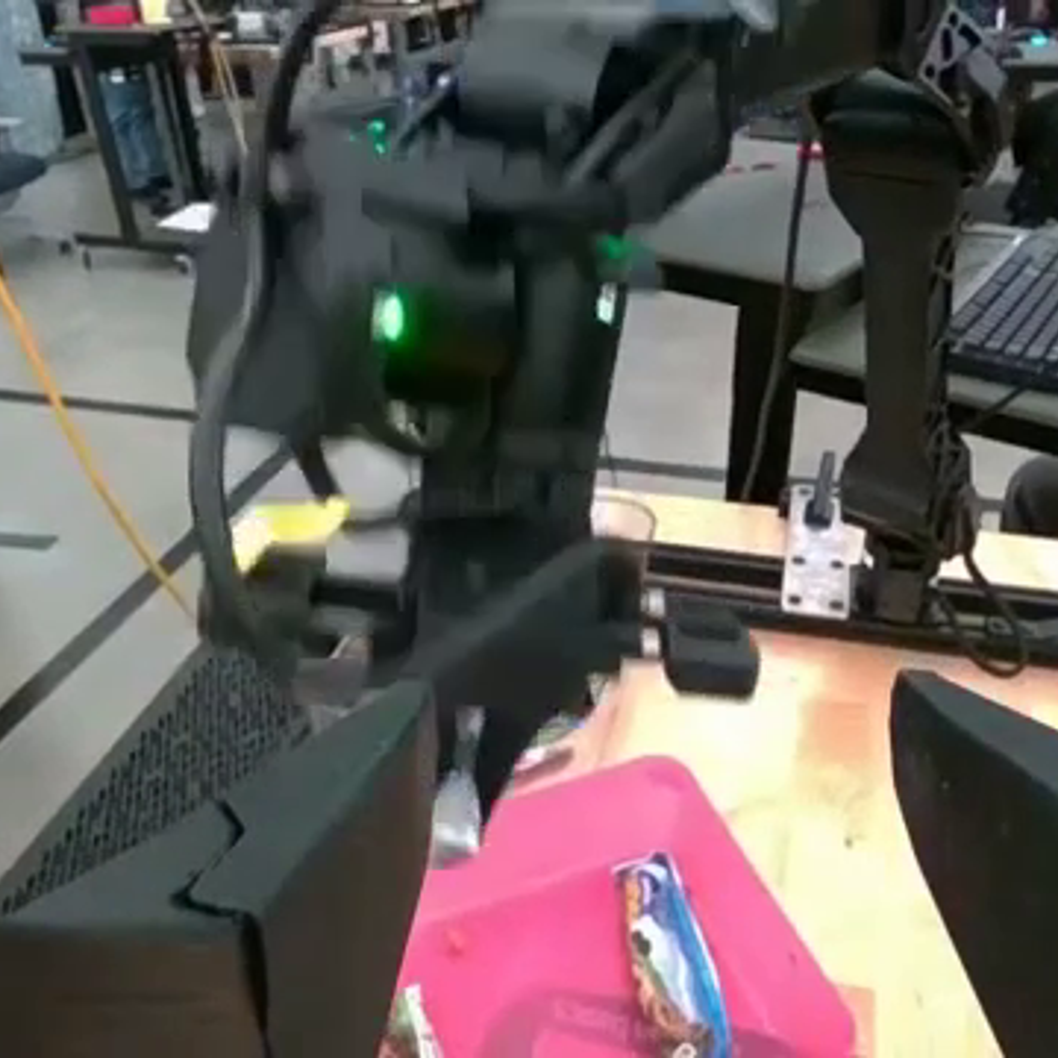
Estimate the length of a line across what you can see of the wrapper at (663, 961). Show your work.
True span ≈ 3.6 cm
Opposite edges: (634, 969), (705, 952)
Span in the image = √((705 - 634)² + (969 - 952)²) = 73 px
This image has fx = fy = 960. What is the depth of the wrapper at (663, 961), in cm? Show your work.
Depth = focal length · true span / span in the image = 960 · 3.6 / 73 = 47.3 cm
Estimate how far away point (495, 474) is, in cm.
28.3
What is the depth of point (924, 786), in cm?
9.6
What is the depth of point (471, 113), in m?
0.28
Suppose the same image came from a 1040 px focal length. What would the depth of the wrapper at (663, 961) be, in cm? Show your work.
Depth = focal length · true span / span in the image = 1040 · 3.6 / 73 = 51.3 cm
